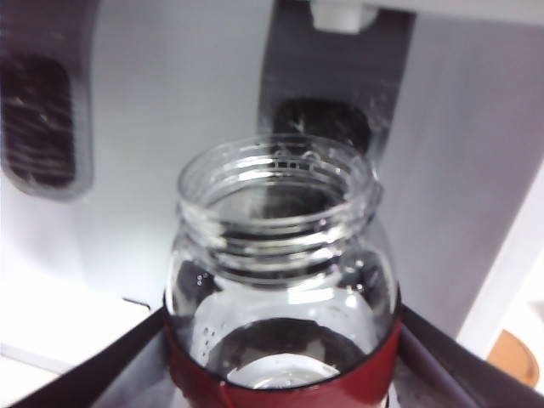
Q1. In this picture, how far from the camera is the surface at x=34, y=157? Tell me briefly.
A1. Depth: 158 mm.

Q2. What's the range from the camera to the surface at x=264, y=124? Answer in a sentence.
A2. It's 134 mm away.

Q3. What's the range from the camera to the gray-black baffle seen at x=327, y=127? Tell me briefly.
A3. About 128 mm from the camera.

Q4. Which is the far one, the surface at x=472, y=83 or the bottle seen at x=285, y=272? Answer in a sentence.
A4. My answer is the surface at x=472, y=83.

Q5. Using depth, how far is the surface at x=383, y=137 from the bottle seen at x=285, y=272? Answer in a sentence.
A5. I get 70 mm.

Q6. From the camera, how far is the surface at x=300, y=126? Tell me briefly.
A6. Roughly 130 mm.

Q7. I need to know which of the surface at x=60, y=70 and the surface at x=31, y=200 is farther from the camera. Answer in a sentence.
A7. The surface at x=31, y=200 is farther.

